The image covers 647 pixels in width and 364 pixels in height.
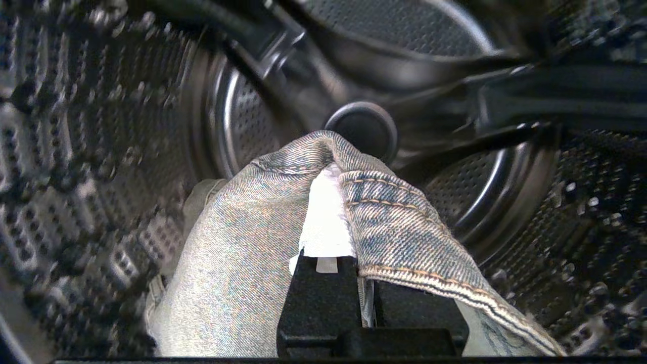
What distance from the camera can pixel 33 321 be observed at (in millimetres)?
218
